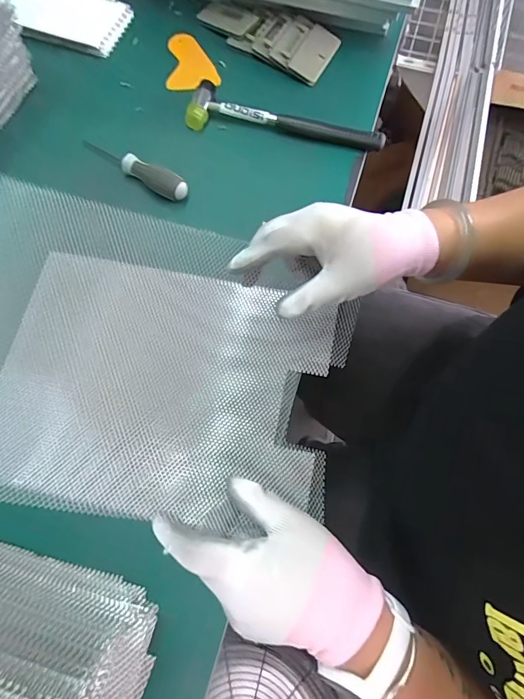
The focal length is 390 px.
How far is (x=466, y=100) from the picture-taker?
2.736ft

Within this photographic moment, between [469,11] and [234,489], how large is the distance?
3.425 ft

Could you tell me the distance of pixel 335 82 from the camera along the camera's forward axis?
549mm

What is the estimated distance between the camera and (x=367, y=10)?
0.489m

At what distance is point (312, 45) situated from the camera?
1.711 ft

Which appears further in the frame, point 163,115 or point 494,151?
point 494,151

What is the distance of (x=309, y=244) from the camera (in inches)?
12.22

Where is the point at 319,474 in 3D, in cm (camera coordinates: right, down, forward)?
(5.1, 11.1, 34.9)

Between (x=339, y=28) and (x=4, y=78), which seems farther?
(x=339, y=28)

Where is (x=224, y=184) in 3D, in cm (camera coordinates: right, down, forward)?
(-5.4, -23.8, 56.5)

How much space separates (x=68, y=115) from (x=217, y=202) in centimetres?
21.9

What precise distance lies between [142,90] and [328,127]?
250 millimetres

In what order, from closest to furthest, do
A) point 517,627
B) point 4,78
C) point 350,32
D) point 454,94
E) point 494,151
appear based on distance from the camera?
point 517,627, point 4,78, point 350,32, point 454,94, point 494,151

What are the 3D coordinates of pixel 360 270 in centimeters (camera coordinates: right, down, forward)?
(8.2, -6.6, 32.6)

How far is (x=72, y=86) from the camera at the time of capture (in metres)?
0.521

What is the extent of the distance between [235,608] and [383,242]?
28.8cm

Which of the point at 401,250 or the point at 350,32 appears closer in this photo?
the point at 401,250

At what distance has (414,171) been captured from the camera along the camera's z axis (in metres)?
1.008

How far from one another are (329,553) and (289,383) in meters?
0.167

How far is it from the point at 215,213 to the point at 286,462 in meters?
0.406

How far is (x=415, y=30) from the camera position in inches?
30.49

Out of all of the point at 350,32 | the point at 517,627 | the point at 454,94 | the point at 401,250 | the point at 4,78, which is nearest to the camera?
the point at 517,627

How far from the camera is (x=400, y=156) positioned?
1075 millimetres
